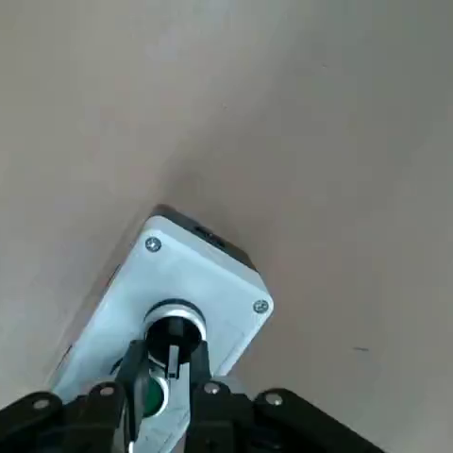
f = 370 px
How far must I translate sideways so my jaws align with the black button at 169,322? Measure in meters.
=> left by 0.001
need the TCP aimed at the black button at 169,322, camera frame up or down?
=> up
